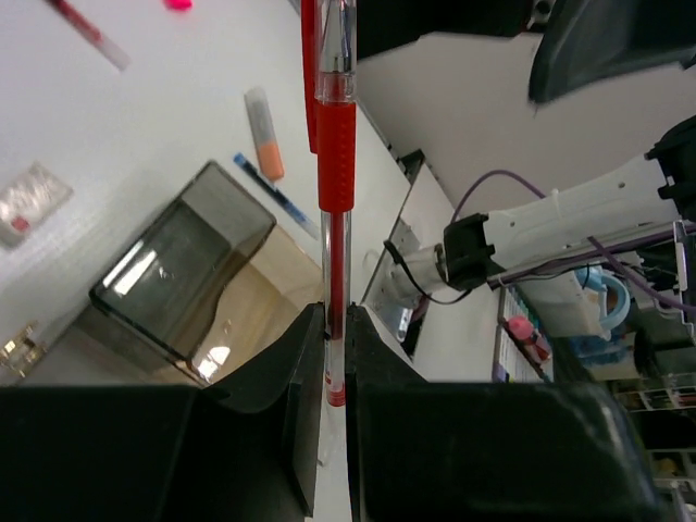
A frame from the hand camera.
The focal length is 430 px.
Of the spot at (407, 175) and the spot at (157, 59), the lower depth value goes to the spot at (157, 59).
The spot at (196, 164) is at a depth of 0.432 m.
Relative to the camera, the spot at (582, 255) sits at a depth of 0.786 m.
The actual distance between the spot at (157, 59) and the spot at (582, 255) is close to 0.746 m.
